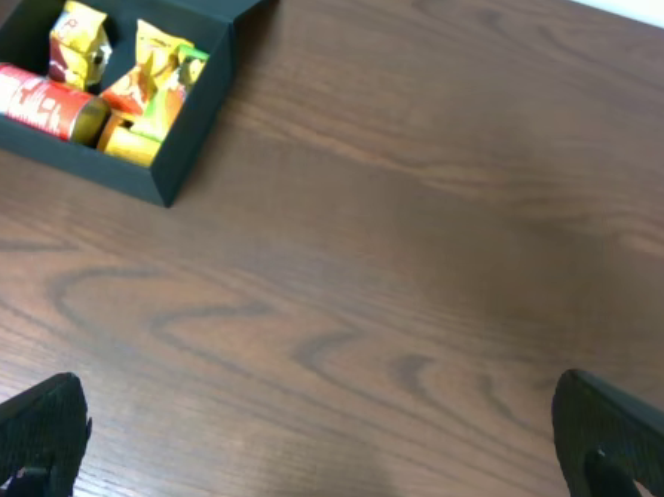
### What is the fingertip distance to the red can at [37, 101]?
About 44.2 cm straight-line.

